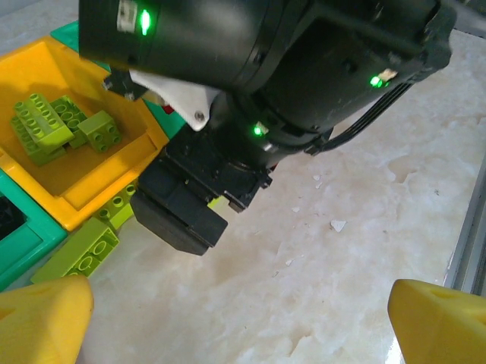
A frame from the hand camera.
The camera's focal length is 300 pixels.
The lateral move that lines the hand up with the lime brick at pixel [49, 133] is 18.1 centimeters to the left.
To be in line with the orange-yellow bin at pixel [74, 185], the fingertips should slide 13.8 centimeters to the left.
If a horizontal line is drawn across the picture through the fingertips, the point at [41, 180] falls above it.
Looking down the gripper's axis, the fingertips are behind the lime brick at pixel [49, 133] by 20.4 centimeters.
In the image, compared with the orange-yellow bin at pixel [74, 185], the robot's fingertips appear lower.
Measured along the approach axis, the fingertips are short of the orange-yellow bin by 15.2 centimeters.
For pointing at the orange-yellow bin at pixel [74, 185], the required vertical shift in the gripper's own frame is down.
